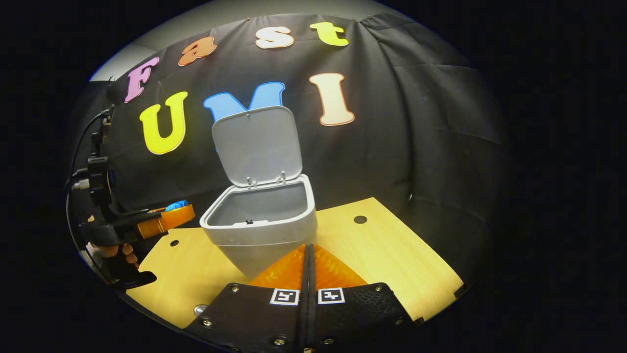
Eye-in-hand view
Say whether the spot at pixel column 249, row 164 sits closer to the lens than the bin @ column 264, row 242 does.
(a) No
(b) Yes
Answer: a
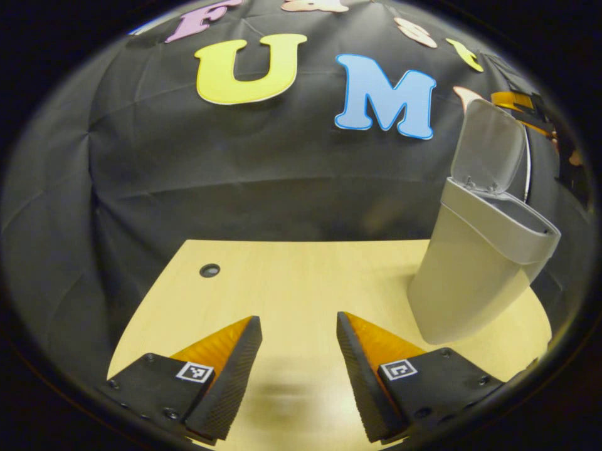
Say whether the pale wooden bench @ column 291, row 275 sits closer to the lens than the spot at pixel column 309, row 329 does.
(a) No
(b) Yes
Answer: a
